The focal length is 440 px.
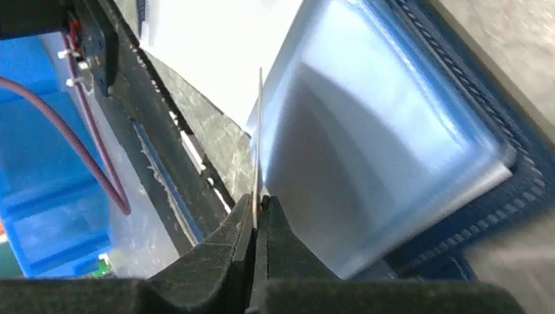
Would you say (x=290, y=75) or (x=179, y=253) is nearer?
(x=290, y=75)

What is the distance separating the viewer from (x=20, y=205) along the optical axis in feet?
1.487

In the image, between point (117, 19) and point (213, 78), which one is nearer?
point (213, 78)

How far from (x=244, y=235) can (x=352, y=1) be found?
0.067 meters

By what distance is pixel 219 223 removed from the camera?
0.885 ft

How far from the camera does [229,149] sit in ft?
0.752

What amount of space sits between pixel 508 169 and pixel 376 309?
0.082 metres

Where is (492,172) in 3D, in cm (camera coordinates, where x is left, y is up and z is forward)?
(-4.9, -0.3, 10.2)

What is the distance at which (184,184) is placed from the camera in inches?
11.87

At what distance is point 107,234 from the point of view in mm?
612

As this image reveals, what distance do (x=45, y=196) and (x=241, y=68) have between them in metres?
0.388

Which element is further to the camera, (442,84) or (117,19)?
(117,19)

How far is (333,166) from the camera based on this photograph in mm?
144

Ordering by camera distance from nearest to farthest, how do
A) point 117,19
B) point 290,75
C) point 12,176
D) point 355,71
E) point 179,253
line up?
point 355,71
point 290,75
point 117,19
point 179,253
point 12,176

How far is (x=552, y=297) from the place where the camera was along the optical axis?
4.23 inches

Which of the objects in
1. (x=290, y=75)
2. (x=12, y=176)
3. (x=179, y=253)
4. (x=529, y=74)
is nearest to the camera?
(x=529, y=74)

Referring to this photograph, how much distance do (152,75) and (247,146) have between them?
0.116m

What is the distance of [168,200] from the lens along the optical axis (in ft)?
1.078

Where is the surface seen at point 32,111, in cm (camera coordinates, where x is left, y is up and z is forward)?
(28.7, 5.3, 51.3)

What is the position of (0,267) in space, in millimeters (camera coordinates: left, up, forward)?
(1445, -574, 2297)

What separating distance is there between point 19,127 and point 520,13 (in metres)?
0.527

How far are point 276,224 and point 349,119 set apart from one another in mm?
40

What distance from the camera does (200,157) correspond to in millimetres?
266
